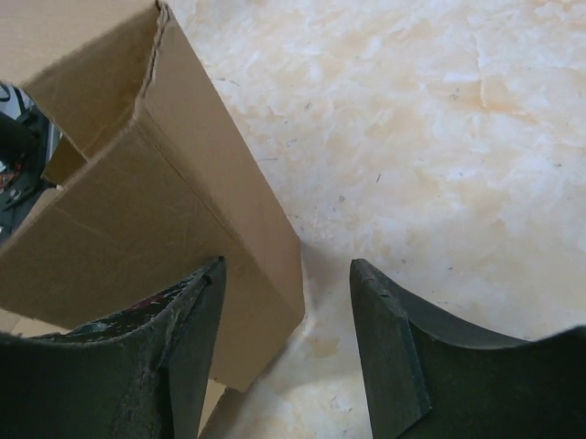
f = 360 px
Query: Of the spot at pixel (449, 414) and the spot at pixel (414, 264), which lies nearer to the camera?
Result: The spot at pixel (449, 414).
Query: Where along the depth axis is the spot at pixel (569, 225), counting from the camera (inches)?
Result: 8.0 inches.
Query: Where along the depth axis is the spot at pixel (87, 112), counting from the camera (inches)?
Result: 5.1 inches.
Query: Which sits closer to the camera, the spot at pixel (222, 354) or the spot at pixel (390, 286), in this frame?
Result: The spot at pixel (390, 286).
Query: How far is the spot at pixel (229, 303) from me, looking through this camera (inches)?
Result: 6.7 inches.
